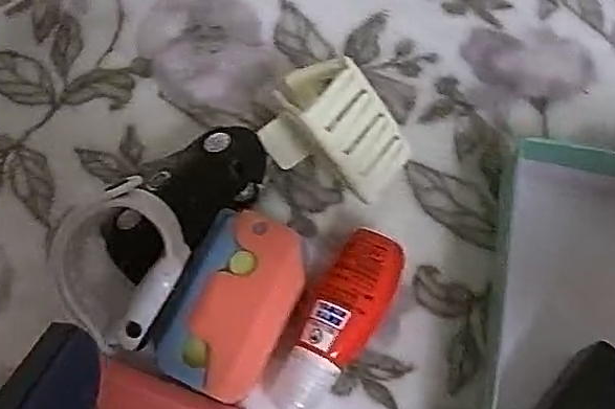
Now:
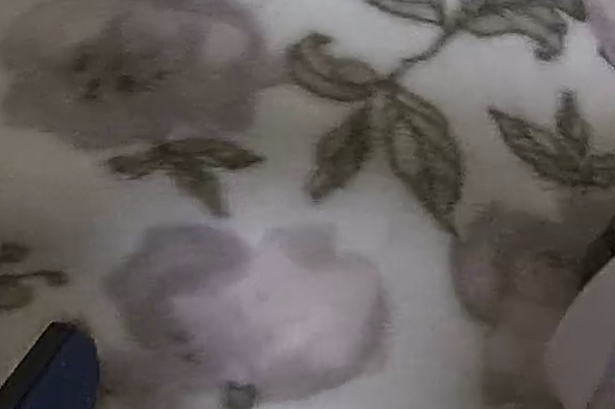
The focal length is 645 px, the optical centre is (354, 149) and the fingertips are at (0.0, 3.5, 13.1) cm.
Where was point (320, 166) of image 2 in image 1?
out of view
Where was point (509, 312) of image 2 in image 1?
[86, 268]
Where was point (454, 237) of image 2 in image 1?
[47, 228]
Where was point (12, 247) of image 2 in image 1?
out of view
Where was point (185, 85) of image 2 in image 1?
out of view
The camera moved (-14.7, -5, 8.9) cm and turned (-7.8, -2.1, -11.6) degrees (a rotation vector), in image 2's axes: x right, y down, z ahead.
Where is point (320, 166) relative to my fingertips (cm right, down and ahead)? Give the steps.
Match in image 1: out of view, so can't triangulate
Estimated depth ≈ 16.5 cm
Right of the camera = (x - centre x) * depth / focal length = (320 - 354) * 16.5 / 645 = -0.9 cm
Down from the camera = (y - centre y) * depth / focal length = (166 - 149) * 16.5 / 645 = 0.4 cm
Offset = (right, down, depth) - fingertips = (-0.9, 0.4, 16.5) - (0.0, 3.5, 13.1) = (-0.9, -3.1, 3.4) cm
If I closed now, would that point be between the fingertips? no
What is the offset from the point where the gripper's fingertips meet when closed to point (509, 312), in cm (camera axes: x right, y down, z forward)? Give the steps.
Match in image 1: (86, 268)
Lens distortion: too large to triangulate
Estimated depth ≈ 16.0 cm
Right of the camera ≈ 4.0 cm
Down from the camera ≈ 4.2 cm
Offset = (right, down, depth) - fingertips = (4.0, 4.2, 16.0) - (0.0, 3.5, 13.1) = (4.0, 0.7, 2.9) cm
If I closed now, would that point be between the fingertips? no
